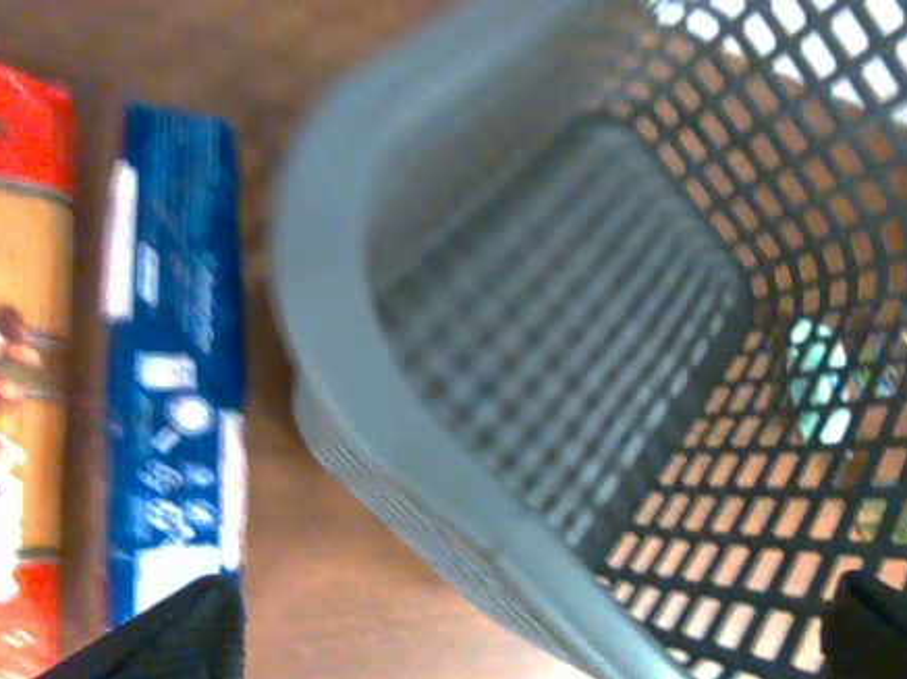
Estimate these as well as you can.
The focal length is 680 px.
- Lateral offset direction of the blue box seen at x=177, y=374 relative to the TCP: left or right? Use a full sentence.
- To grasp the blue box seen at x=177, y=374, the jaws have to slide left.
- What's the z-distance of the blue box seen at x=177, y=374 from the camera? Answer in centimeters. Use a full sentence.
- The camera is separated from the blue box seen at x=177, y=374 by 31.6 cm.
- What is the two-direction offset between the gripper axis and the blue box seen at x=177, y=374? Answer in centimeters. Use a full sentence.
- The sideways and vertical offset from the gripper's axis to the blue box seen at x=177, y=374 is 17.8 cm to the left and 6.7 cm down.
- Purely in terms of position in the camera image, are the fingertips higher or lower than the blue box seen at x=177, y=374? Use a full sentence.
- The fingertips are lower in the camera image.
